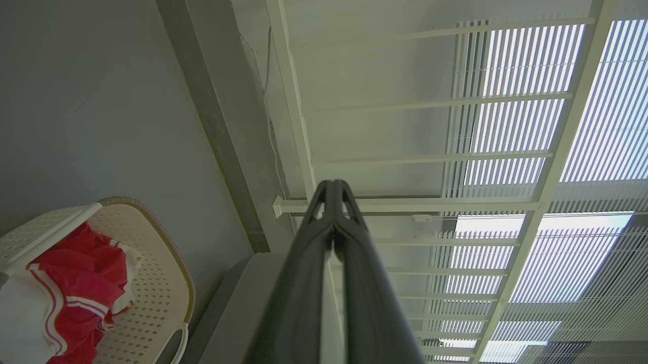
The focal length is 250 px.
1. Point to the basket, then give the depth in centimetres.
162,273, 45.5 centimeters
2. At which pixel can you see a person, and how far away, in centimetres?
I don't see a person.
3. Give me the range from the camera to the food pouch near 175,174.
I don't see any food pouch in this image.
